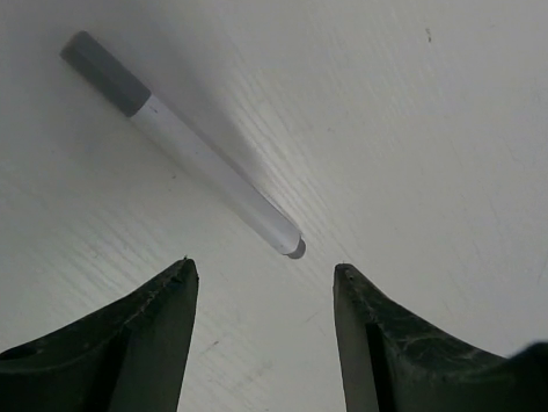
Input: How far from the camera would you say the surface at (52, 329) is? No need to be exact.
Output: That's 19 centimetres.
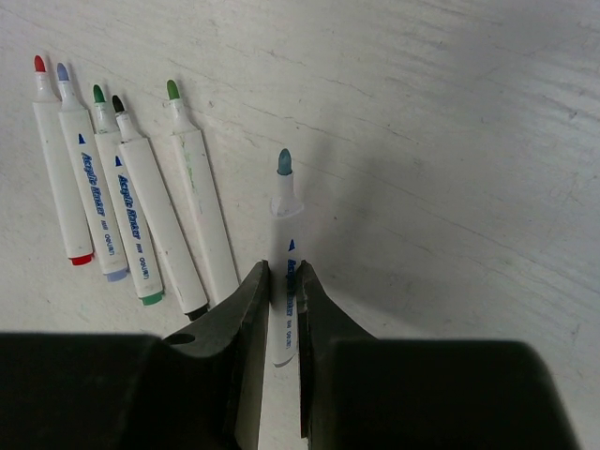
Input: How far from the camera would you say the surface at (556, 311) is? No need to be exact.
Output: That's 12 centimetres.
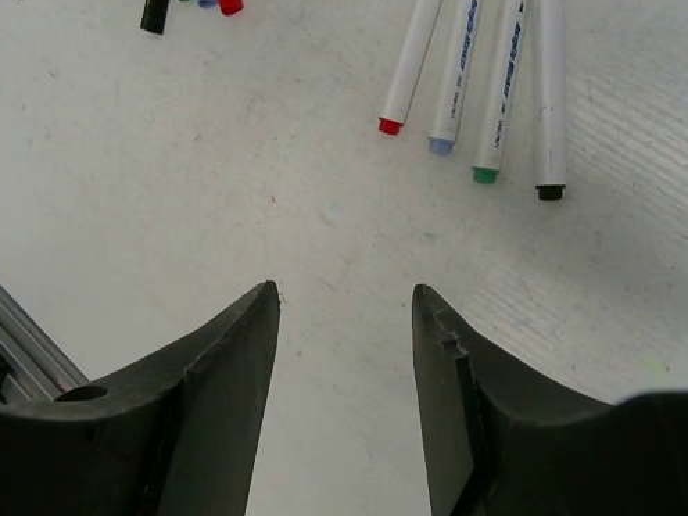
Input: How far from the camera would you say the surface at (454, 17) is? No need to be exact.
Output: That's 24 centimetres.
